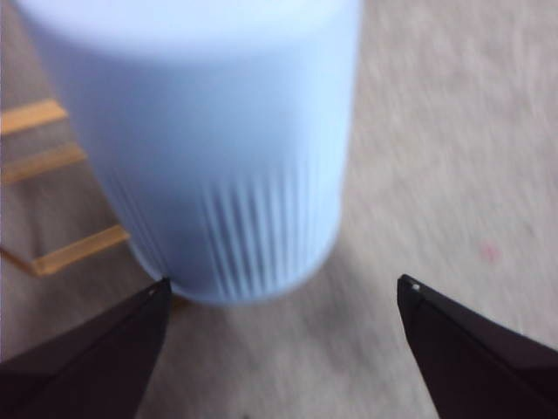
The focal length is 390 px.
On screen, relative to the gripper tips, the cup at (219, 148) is higher.
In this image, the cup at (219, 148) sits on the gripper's left.
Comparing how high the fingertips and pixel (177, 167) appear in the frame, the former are lower.
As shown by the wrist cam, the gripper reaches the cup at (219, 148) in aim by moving up.
